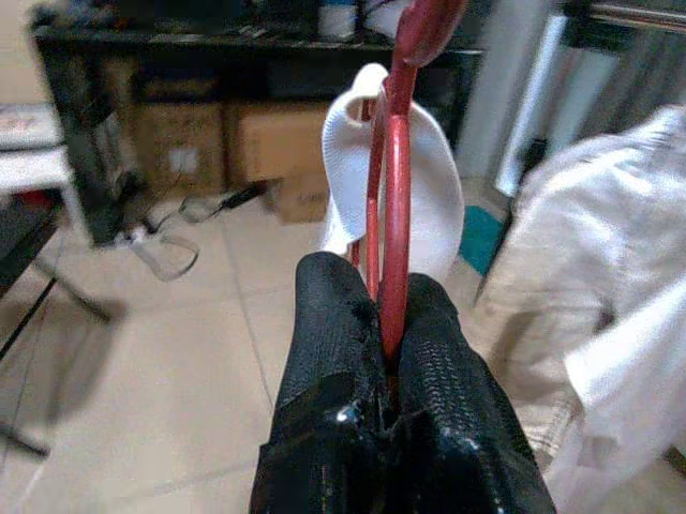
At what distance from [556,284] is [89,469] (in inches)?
37.90

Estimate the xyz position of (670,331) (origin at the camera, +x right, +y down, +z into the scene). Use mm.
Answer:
(258, 60, 333)

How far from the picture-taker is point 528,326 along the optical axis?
49.6cm

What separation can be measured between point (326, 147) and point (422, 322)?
8.4 cm

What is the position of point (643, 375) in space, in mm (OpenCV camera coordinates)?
(253, 101, 355)

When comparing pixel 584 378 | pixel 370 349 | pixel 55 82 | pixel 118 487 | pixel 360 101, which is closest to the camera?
pixel 370 349

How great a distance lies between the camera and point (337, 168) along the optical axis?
0.140m

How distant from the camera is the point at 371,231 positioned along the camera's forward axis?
0.133 m

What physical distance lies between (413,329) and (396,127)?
3.7 centimetres

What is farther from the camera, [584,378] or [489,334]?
[489,334]

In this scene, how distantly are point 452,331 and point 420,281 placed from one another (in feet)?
0.063

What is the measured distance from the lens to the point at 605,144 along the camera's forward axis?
1.472ft

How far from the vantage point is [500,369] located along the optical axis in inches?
20.56

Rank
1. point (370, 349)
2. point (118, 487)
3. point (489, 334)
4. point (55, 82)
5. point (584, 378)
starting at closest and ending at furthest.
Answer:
point (370, 349)
point (584, 378)
point (489, 334)
point (118, 487)
point (55, 82)

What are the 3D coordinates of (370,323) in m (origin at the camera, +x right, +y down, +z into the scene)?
(0.005, 0.011, 0.071)

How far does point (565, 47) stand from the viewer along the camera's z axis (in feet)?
1.773

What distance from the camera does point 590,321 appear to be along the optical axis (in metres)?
0.514

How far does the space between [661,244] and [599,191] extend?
11.0cm

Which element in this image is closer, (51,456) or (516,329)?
(516,329)

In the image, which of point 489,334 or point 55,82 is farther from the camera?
point 55,82

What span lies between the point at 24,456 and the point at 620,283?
115.1 centimetres

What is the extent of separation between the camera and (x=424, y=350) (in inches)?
2.58

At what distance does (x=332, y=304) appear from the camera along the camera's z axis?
0.238ft
